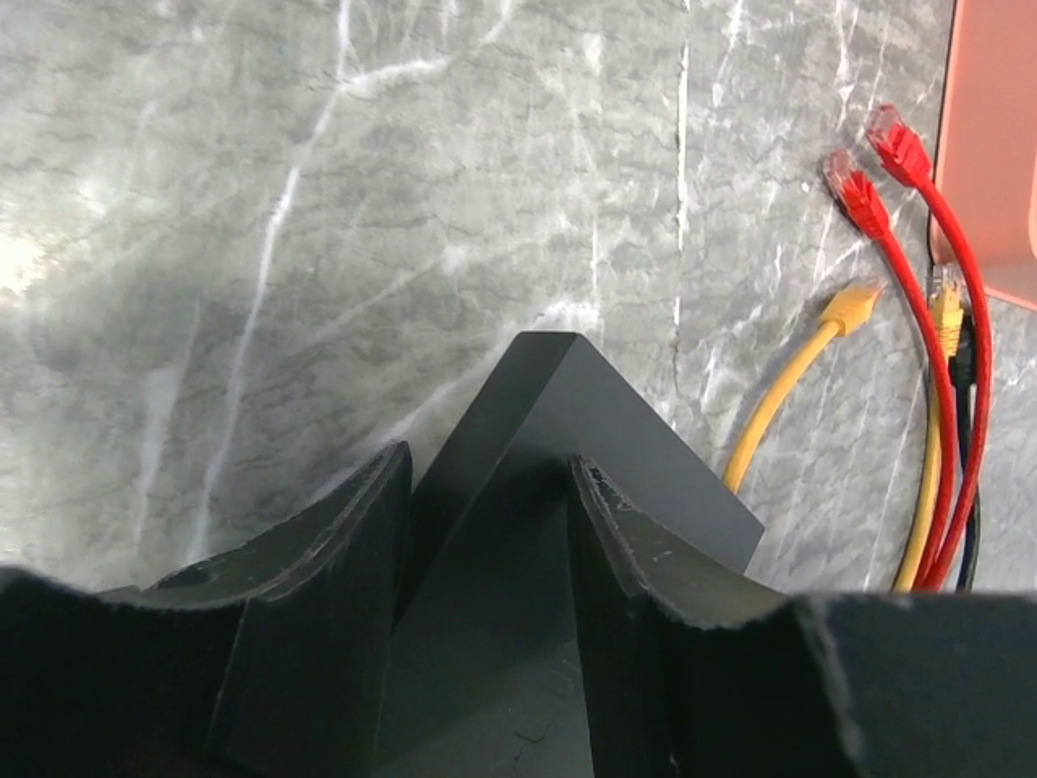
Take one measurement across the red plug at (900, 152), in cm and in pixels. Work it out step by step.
True span ≈ 3.5 cm
Edges: (876, 109), (917, 181)
Span in the image = √((917 − 876)² + (181 − 109)²) = 83 px
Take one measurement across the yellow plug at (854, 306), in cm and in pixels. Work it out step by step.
True span ≈ 1.5 cm
Edges: (839, 291), (867, 318)
Span in the image = √((867 − 839)² + (318 − 291)²) = 39 px
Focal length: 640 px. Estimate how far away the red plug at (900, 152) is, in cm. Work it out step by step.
Distance from the camera = focal length × true span ÷ span in the image = 640 × 3.5 ÷ 83 = 27.0 cm
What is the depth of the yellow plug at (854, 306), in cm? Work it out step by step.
Distance from the camera = focal length × true span ÷ span in the image = 640 × 1.5 ÷ 39 = 24.6 cm
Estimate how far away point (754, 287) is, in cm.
22.6
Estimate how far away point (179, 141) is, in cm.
12.2
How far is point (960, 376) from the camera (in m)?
0.31
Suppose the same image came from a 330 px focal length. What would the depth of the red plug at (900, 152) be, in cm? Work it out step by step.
Distance from the camera = focal length × true span ÷ span in the image = 330 × 3.5 ÷ 83 = 13.9 cm
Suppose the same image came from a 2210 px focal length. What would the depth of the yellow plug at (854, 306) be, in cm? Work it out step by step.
Distance from the camera = focal length × true span ÷ span in the image = 2210 × 1.5 ÷ 39 = 85.0 cm
